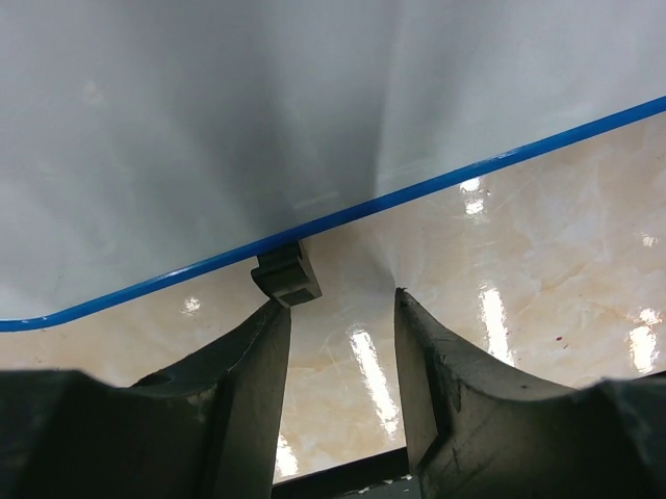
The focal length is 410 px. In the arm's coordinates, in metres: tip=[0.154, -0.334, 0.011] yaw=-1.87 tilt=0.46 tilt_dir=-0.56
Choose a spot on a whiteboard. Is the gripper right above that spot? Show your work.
Whiteboard: pixel (183, 137)
Where the gripper would land: (340, 299)
Offset right in the picture ≈ -0.046 m
Offset up in the picture ≈ 0.061 m
Picture right, in the arm's axes = (cos(yaw), sin(yaw)) = (cos(-1.87), sin(-1.87)) = (-0.295, -0.956)
Picture up, in the arm's axes = (-sin(yaw), cos(yaw)) = (0.956, -0.295)
Move = offset right · picture right + offset up · picture up = -0.046 · (-0.295, -0.956) + 0.061 · (0.956, -0.295) = (0.072, 0.026) m
New position = tip + move = (0.154, -0.334) + (0.072, 0.026) = (0.226, -0.308) m
Length of the move = √(0.072² + 0.026²) = 0.077 m
Lined up (within 0.02 m)? 0.077 ≥ 0.02, so no
